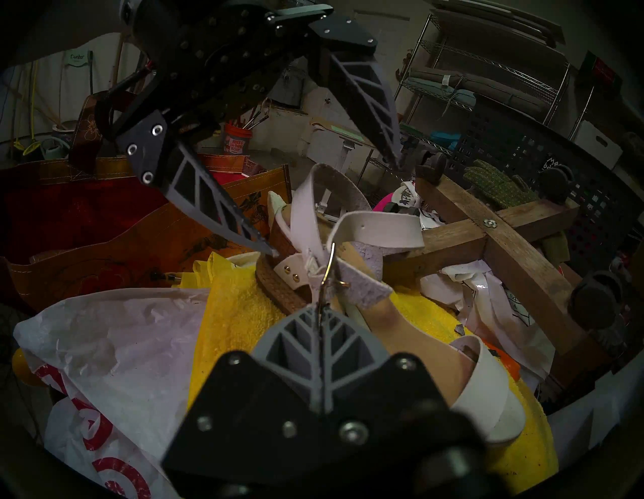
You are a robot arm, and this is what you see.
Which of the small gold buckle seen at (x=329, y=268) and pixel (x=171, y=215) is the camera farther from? pixel (x=171, y=215)
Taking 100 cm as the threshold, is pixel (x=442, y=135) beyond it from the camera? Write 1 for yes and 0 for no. 1
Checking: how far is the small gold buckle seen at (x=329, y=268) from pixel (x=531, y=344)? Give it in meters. 0.332 m
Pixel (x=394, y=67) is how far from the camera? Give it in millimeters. 2354 mm
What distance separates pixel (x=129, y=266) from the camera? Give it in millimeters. 184 mm
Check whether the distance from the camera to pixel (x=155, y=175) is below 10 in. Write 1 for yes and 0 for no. 1
